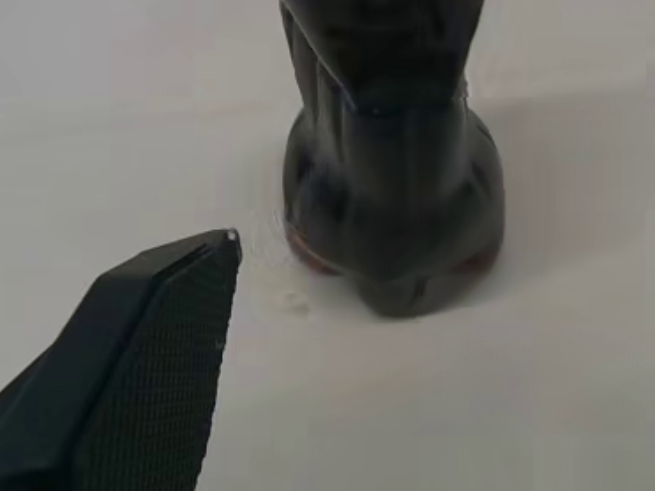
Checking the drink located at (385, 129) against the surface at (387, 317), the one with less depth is the drink located at (385, 129).
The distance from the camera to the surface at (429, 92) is 0.130 m.
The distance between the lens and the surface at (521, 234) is 0.169 m.
